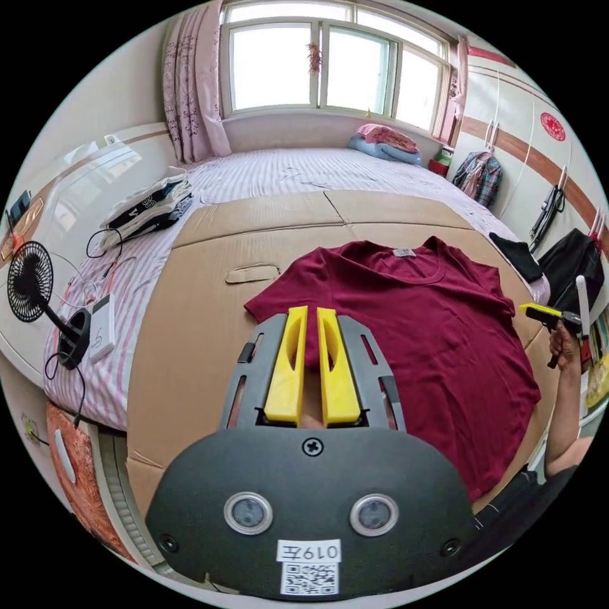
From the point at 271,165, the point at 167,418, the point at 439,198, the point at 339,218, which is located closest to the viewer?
the point at 167,418

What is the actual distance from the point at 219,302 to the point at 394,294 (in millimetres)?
408

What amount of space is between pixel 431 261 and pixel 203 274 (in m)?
0.672

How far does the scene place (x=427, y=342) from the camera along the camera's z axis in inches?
12.72

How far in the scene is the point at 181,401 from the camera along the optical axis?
0.258 meters

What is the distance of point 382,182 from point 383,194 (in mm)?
343

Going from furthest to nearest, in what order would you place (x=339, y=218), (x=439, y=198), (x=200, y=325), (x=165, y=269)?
(x=439, y=198)
(x=339, y=218)
(x=165, y=269)
(x=200, y=325)

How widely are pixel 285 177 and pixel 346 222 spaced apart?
0.678 m

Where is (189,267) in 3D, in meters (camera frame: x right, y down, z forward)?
(-0.339, -0.122, 0.452)

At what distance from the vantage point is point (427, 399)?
0.262 meters

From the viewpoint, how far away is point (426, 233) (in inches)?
22.77

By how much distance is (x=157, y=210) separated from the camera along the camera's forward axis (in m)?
0.565

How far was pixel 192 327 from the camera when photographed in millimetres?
345

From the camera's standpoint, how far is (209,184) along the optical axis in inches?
36.96

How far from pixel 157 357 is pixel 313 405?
13.36 inches

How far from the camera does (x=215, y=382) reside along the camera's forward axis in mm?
285

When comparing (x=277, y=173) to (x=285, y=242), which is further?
(x=277, y=173)

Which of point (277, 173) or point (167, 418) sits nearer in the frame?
point (167, 418)

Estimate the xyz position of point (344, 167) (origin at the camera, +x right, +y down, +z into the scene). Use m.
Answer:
(0.307, -1.111, 1.134)

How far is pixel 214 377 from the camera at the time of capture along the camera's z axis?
290mm

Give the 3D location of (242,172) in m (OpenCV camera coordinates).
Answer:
(-0.473, -1.010, 1.053)

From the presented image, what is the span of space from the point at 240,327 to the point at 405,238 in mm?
588

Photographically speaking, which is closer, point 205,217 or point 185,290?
point 185,290
